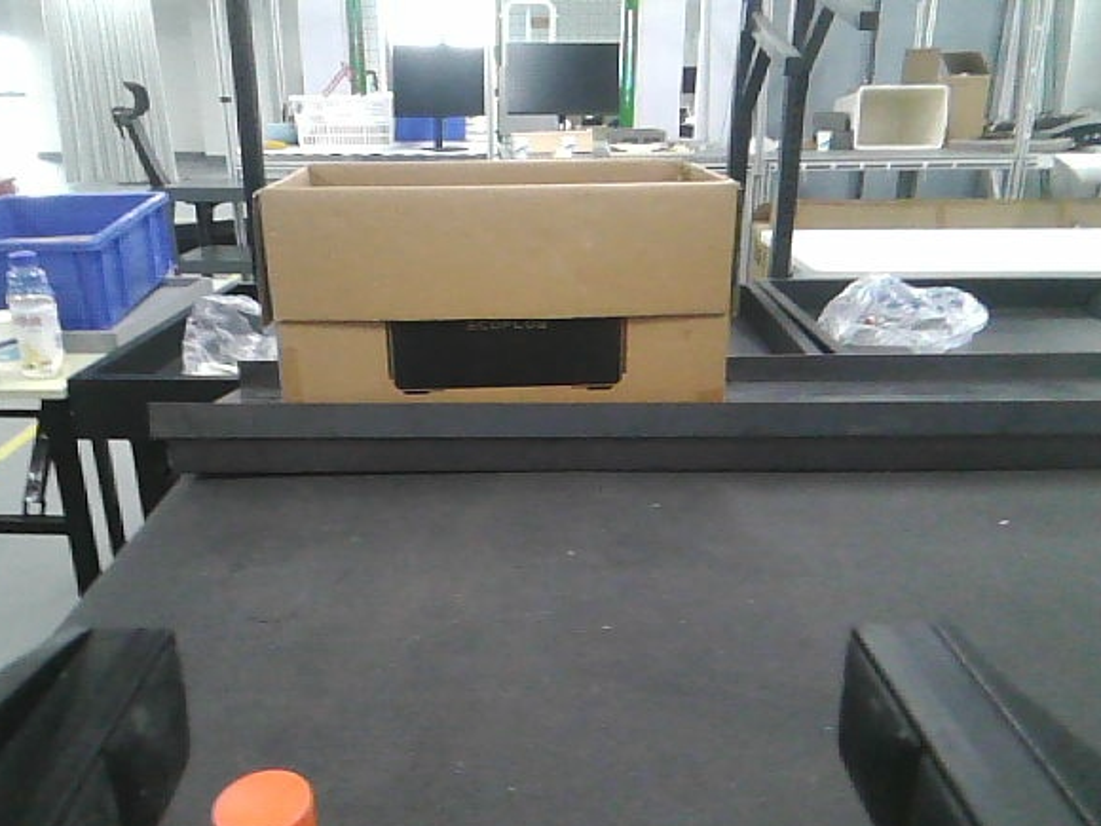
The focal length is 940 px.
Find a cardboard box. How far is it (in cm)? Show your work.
Pixel: (469, 255)
Edge pixels: (270, 281), (727, 281)
Size in pixels = 727 - 270 = 457 px
Actual size ~ 44.6 cm
Depth = focal length * actual size / size in pixels = 940 * 44.6 / 457 = 91.7 cm
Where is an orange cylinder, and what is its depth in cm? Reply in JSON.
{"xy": [266, 821], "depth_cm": 43.5}
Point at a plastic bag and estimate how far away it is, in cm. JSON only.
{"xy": [881, 312], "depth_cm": 169.9}
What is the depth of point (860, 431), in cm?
95.7
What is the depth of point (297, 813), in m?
0.441
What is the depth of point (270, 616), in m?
0.741
